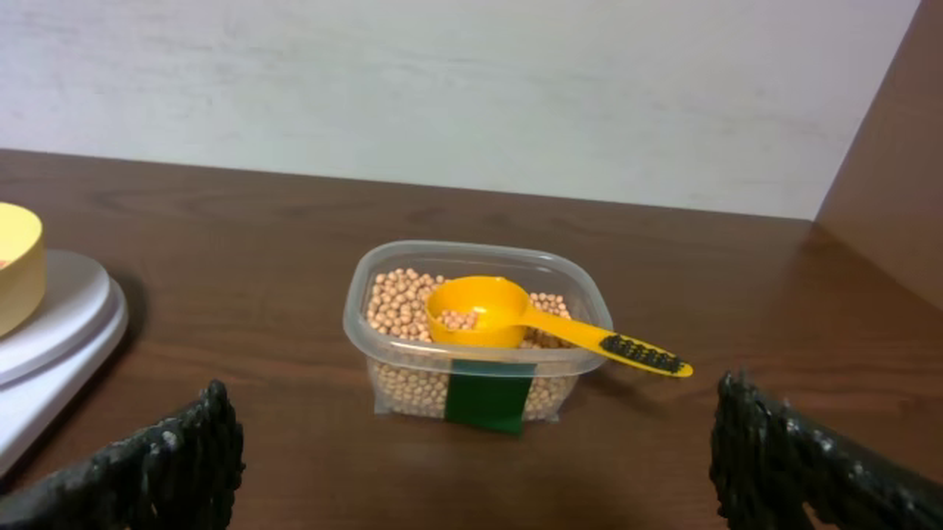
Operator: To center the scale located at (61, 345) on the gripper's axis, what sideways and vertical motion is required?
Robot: Left by 240 millimeters, down by 89 millimeters
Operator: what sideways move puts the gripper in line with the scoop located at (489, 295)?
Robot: Right by 14 millimeters
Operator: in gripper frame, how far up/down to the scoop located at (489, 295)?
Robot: Down by 84 millimeters
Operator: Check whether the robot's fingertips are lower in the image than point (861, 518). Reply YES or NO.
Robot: NO
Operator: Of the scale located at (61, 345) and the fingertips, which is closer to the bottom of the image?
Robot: The fingertips
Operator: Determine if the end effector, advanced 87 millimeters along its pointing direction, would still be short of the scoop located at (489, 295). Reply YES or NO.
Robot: YES
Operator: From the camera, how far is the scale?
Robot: About 279 millimeters
